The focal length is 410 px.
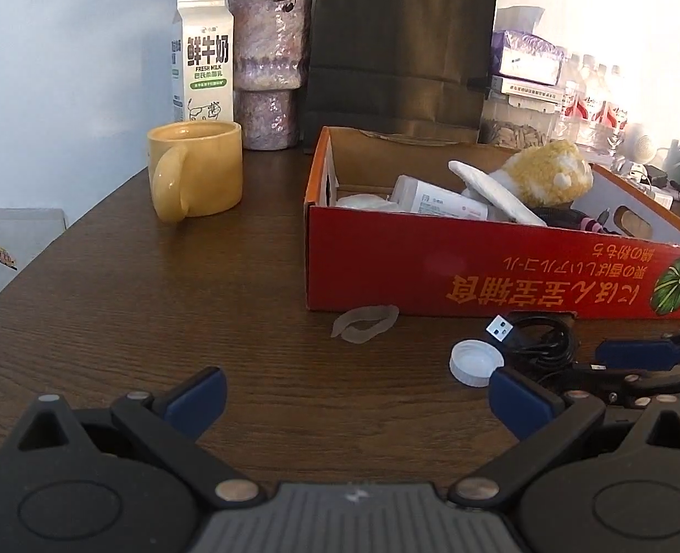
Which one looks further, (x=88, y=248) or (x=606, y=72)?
(x=606, y=72)

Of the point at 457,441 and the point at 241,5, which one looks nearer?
the point at 457,441

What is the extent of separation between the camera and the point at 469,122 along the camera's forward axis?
1.799 feet

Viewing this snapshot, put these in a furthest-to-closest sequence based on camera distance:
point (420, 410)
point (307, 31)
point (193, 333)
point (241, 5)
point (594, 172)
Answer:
point (307, 31), point (241, 5), point (594, 172), point (193, 333), point (420, 410)

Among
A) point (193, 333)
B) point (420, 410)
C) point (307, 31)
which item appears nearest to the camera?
point (420, 410)

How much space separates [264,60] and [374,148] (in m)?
0.232

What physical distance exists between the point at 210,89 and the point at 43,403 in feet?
1.671

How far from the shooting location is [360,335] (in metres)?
0.234

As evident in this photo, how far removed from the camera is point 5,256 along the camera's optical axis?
2.668 feet

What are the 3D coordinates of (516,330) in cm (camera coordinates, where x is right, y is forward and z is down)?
(10.4, 22.6, 3.2)

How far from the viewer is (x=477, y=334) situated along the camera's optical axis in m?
0.243

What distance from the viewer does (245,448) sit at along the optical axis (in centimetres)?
16.9

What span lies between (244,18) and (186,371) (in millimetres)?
486

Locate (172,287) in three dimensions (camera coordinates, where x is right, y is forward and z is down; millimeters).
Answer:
(-118, 272, 8)

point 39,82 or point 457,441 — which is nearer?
point 457,441

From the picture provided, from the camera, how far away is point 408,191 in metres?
0.280

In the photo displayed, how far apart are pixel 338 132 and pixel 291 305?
0.227 metres

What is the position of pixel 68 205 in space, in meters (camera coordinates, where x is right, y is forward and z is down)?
(-0.604, 0.754, -0.153)

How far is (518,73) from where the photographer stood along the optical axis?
1.590ft

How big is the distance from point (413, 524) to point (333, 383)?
0.515 ft

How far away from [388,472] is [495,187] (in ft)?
0.745

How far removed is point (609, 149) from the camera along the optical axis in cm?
61.3

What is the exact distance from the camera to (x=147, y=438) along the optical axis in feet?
0.237
